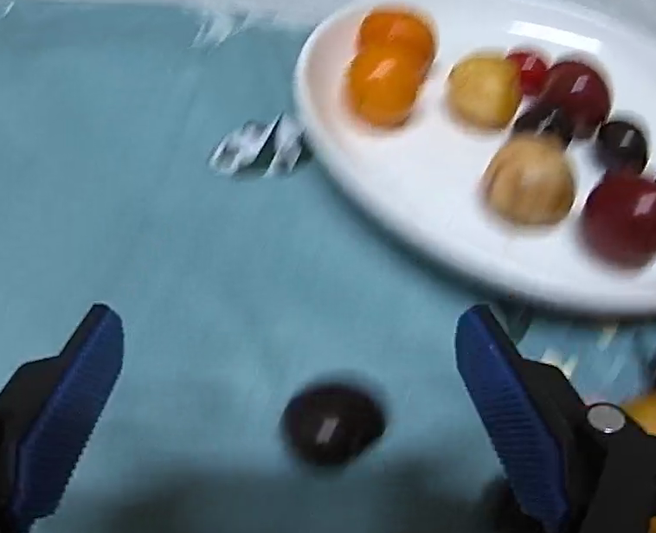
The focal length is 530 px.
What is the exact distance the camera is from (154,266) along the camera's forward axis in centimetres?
19.9

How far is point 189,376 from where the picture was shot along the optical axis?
0.17m

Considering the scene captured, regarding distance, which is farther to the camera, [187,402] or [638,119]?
[638,119]

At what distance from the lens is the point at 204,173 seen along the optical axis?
232mm

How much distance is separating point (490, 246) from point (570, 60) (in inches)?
4.58

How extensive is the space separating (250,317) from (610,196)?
0.468 feet

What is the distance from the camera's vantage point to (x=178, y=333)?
18.1 centimetres

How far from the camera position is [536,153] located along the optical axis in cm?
20.1

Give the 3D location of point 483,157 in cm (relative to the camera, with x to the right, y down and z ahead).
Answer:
(7.5, -5.0, 24.4)

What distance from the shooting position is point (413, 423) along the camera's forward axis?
165 millimetres

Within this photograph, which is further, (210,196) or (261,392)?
(210,196)

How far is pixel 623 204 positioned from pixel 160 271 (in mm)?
179

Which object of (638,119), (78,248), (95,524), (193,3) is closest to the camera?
(95,524)

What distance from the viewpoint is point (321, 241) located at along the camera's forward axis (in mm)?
210

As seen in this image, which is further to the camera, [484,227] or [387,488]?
[484,227]

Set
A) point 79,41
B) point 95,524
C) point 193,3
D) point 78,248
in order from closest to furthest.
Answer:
point 95,524 < point 78,248 < point 79,41 < point 193,3

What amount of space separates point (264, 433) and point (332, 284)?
6.2cm

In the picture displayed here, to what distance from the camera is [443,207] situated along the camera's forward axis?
0.719ft

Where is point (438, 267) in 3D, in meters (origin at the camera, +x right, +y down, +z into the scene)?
(0.042, 0.001, 0.201)

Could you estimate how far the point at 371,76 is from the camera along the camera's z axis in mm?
237

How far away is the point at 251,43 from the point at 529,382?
27.0 cm

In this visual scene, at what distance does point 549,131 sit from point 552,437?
0.18 metres

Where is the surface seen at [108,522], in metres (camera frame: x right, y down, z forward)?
(-0.062, 0.080, 0.137)
